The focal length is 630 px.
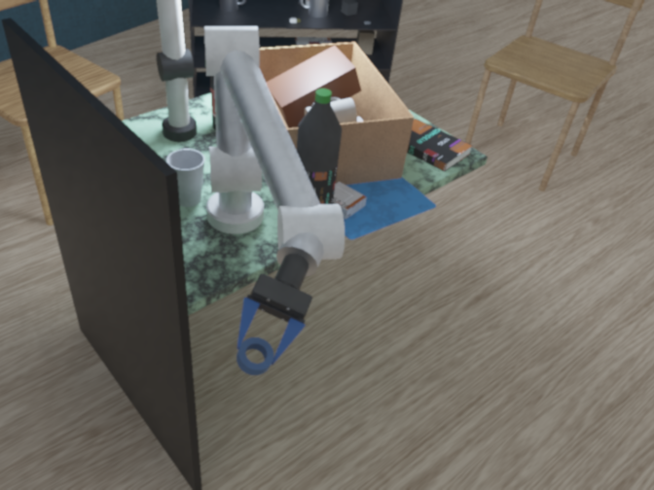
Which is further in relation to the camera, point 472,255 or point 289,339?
point 472,255

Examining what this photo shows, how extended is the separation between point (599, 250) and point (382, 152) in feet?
4.659

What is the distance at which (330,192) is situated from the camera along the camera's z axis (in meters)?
1.329

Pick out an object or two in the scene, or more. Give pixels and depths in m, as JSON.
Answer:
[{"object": "cup", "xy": [188, 177], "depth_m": 1.339}, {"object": "box", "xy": [347, 199], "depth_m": 1.431}, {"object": "bottle", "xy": [320, 146], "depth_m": 1.236}]

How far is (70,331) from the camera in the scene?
1979 mm

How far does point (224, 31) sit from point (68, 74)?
1.001ft

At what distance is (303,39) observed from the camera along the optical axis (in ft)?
8.513

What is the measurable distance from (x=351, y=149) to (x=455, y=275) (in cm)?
103.9

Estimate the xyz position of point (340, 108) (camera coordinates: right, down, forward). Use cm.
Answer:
(3.1, -32.3, 149.4)

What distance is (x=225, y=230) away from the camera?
134.2cm

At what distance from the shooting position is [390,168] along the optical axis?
1.529 meters

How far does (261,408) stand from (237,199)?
775mm

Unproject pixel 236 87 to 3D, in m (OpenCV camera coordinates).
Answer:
(-0.172, -0.299, 1.187)

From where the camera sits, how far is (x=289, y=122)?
5.169 feet

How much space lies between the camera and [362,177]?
59.81 inches

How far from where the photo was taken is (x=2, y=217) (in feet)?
7.707

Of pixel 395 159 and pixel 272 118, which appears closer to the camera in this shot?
pixel 272 118
